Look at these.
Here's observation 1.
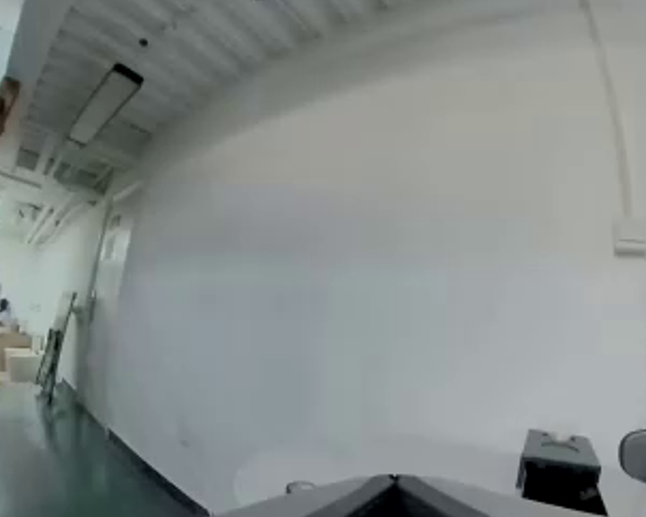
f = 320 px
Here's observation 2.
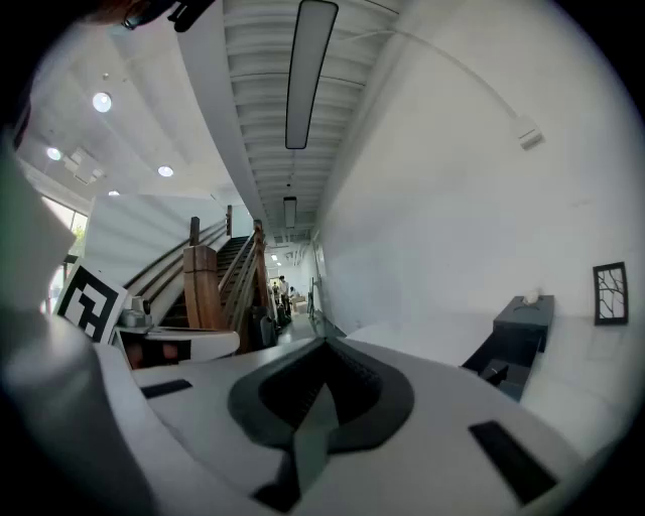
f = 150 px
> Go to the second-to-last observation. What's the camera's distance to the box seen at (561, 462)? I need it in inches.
15.5 inches
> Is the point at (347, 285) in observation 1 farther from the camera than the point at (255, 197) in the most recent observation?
no
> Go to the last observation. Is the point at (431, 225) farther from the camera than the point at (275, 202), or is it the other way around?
the point at (275, 202)
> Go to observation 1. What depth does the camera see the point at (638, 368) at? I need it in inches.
19.7 inches
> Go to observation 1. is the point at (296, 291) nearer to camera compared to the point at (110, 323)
yes
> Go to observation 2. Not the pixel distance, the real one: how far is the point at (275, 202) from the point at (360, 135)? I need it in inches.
80.3 inches
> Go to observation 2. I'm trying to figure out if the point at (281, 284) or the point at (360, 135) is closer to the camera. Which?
the point at (360, 135)
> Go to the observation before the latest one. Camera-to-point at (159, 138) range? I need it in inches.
111.5 inches
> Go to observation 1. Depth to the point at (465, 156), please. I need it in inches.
38.0 inches
